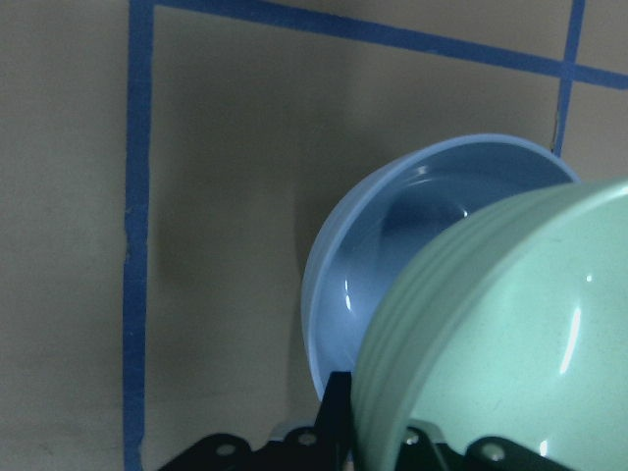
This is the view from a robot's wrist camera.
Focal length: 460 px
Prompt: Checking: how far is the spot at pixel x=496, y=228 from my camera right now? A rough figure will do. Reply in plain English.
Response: 0.12 metres or so.

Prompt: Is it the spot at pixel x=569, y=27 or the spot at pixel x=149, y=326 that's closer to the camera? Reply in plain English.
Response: Going with the spot at pixel x=149, y=326.

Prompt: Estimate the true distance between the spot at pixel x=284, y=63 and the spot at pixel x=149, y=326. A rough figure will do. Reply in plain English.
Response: About 0.15 metres.

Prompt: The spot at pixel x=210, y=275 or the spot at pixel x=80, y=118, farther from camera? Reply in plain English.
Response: Probably the spot at pixel x=210, y=275.

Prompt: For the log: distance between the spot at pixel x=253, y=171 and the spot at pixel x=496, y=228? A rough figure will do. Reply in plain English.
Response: Roughly 0.14 metres.

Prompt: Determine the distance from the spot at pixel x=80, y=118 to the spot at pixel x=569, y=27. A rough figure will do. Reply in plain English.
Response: Roughly 0.27 metres in a straight line.

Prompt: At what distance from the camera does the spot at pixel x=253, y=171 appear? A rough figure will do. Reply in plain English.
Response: Looks like 0.23 metres.

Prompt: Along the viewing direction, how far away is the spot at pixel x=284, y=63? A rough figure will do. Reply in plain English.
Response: About 0.22 metres from the camera.

